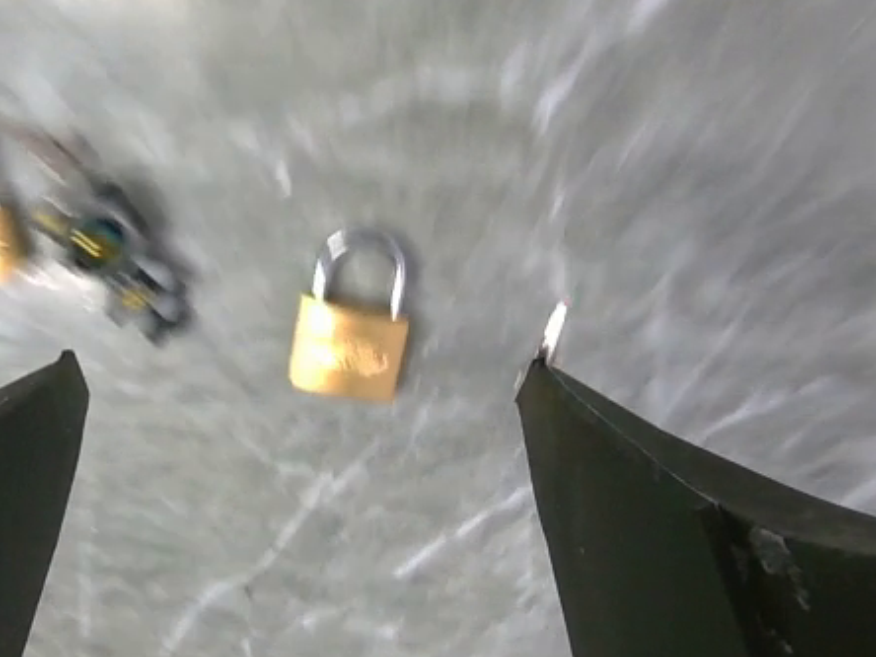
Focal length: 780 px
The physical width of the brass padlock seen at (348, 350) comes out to 37 mm.
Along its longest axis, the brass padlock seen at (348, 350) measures 57 mm.
